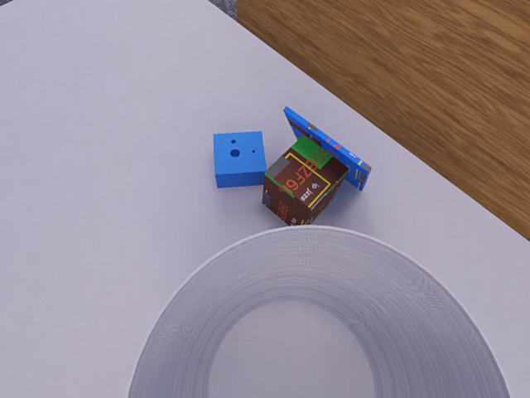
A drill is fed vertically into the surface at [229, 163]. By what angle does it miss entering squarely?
0 degrees
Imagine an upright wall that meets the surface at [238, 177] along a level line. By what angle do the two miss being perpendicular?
89 degrees
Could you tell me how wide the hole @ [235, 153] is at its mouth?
1.3 centimetres
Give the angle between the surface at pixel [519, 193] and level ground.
90 degrees
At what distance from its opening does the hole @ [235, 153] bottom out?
1.5 centimetres
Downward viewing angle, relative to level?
65 degrees
